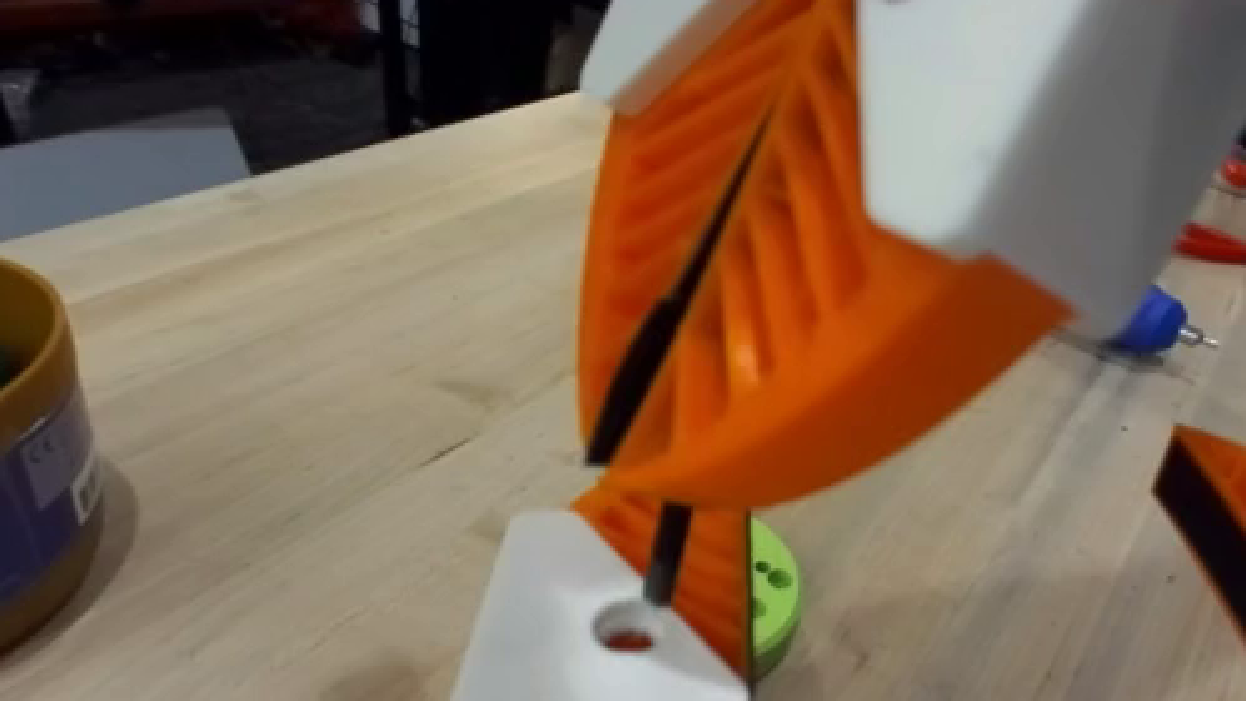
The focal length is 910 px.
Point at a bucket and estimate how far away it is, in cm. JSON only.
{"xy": [1, 486], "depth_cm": 27.2}
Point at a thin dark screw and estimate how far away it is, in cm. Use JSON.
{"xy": [669, 554], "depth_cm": 11.0}
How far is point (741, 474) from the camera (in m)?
0.13
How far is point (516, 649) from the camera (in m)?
0.10
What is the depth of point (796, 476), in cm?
12.9
